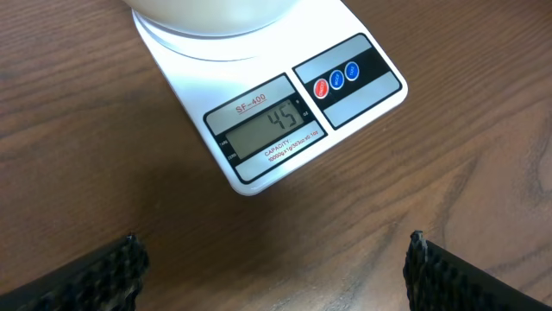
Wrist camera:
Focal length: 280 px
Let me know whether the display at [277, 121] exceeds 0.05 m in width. No.
